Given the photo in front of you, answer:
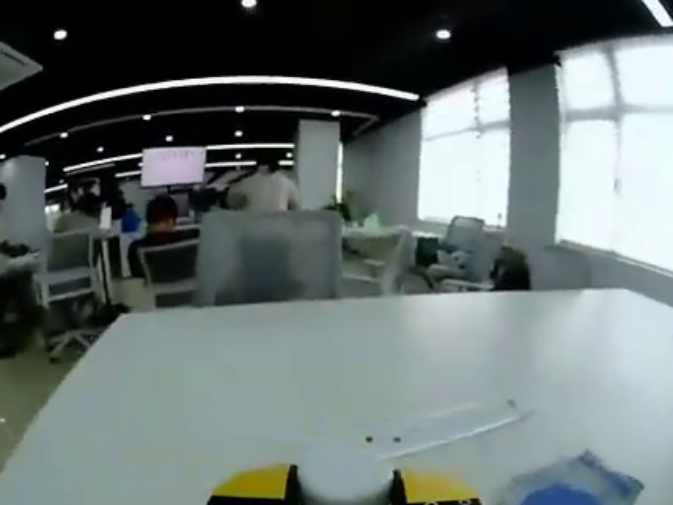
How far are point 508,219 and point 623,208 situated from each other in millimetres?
1267

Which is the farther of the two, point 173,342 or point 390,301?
point 390,301

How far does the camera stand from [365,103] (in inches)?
203.81

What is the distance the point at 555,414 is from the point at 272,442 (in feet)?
1.24

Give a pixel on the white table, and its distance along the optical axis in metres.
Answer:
[250,384], 0.458 metres

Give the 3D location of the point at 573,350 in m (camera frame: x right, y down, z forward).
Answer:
(0.480, 0.179, 0.527)

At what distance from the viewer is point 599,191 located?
6.562 ft

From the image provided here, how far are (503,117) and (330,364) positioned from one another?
3464 millimetres

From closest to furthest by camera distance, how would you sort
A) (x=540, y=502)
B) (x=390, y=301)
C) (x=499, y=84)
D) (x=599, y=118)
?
(x=540, y=502)
(x=390, y=301)
(x=599, y=118)
(x=499, y=84)

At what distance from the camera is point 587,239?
2.13 m

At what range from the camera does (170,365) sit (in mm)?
504

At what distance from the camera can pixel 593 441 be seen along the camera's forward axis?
27.1cm

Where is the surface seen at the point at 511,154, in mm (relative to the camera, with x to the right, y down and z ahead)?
(1713, -1047, 2910)

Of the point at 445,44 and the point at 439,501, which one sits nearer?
the point at 439,501

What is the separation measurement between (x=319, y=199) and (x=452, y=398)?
5.10 metres

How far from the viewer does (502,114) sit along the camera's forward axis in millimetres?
3024

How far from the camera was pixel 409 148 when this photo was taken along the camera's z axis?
4743 millimetres

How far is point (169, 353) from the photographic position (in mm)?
550
